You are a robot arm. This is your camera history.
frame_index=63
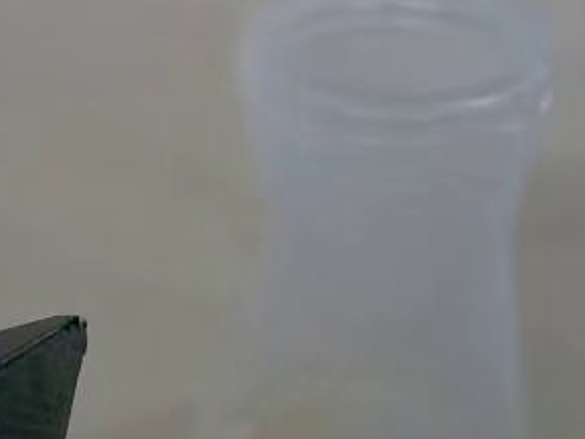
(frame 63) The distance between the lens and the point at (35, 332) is nine centimetres.
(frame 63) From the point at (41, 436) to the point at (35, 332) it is one centimetre.
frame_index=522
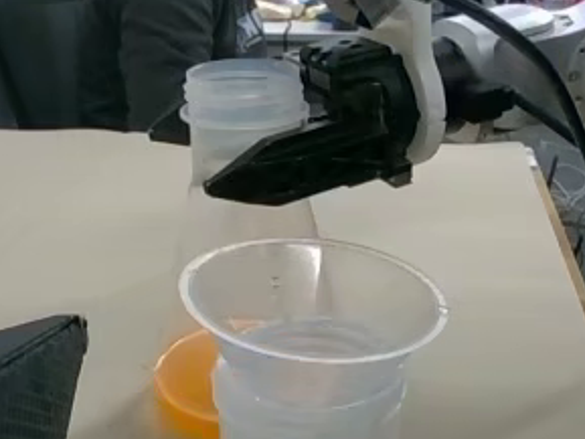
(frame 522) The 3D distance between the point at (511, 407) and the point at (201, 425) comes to thirteen centimetres.
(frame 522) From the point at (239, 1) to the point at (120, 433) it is seventy-five centimetres.
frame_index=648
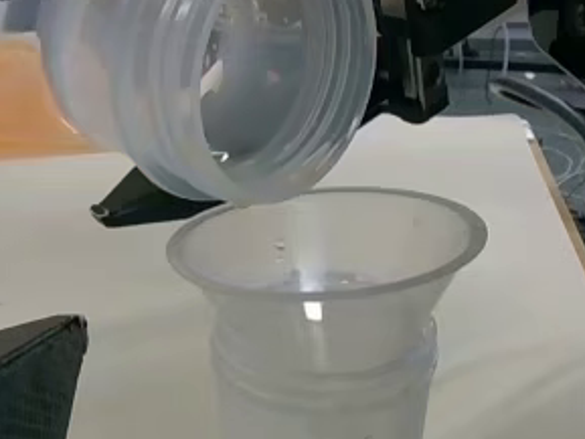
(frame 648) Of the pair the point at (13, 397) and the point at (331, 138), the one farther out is the point at (331, 138).
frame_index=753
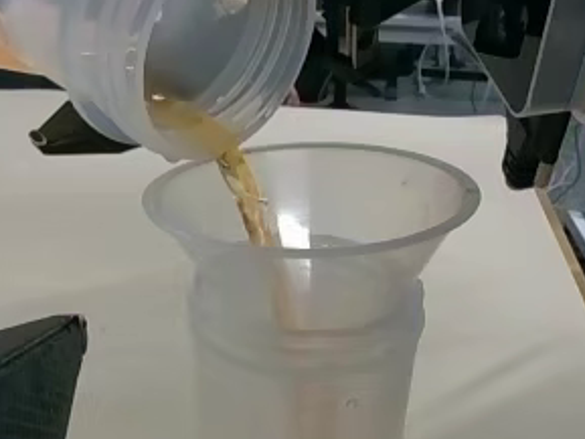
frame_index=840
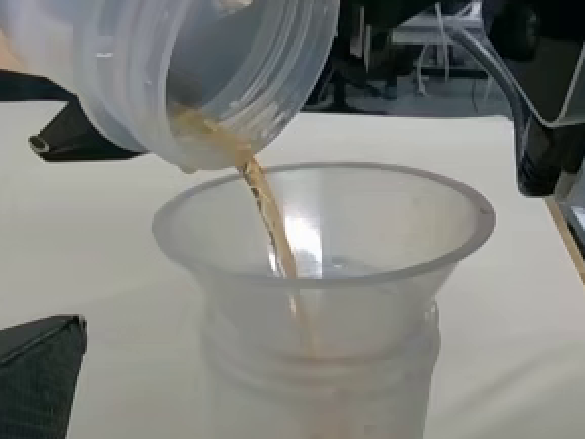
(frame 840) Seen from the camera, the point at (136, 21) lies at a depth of thirteen centimetres.
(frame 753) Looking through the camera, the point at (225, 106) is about seventeen centimetres away.
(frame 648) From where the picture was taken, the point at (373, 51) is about fifteen centimetres away.
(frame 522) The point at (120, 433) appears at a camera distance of thirty-two centimetres.
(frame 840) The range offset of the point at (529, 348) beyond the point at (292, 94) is nineteen centimetres.
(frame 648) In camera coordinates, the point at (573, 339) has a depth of thirty-five centimetres.
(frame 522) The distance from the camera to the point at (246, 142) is thirty-two centimetres.
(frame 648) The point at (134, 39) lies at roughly thirteen centimetres from the camera.
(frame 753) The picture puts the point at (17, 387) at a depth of eight centimetres.
